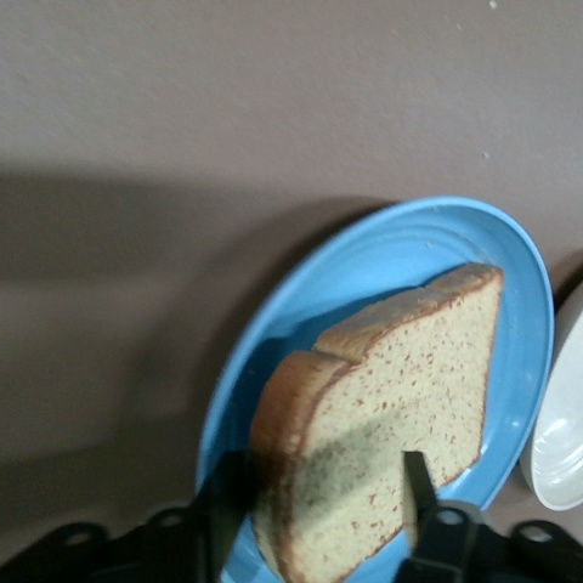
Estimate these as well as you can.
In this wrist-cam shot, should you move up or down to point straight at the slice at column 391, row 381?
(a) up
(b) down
a
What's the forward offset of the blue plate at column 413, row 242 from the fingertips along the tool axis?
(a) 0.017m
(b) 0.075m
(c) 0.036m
c
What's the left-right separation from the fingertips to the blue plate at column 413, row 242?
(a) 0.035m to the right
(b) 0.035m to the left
a
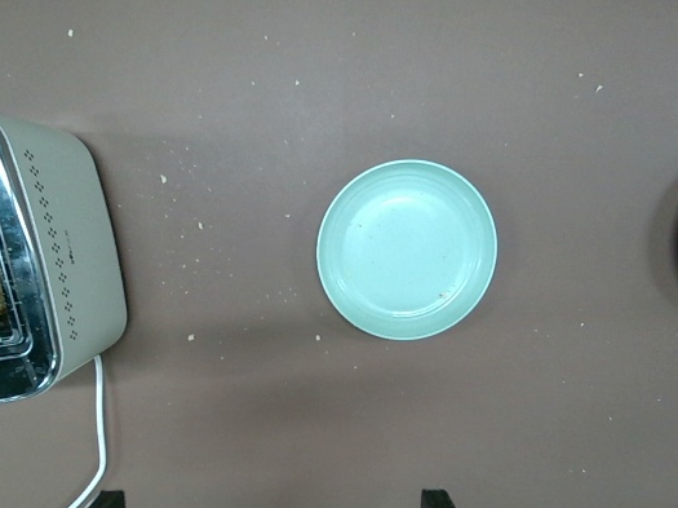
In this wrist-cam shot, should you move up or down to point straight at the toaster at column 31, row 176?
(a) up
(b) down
a
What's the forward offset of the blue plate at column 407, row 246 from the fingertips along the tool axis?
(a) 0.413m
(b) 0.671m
a
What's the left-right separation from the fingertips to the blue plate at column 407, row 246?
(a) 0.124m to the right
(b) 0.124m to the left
a
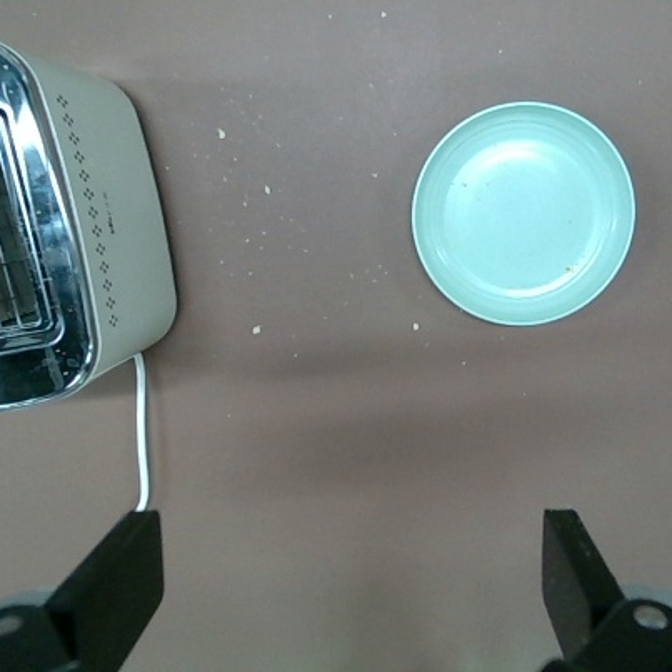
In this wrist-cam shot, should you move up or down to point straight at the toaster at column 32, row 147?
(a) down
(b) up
b
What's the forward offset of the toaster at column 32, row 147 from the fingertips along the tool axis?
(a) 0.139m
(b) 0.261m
b
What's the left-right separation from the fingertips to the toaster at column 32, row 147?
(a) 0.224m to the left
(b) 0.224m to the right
a
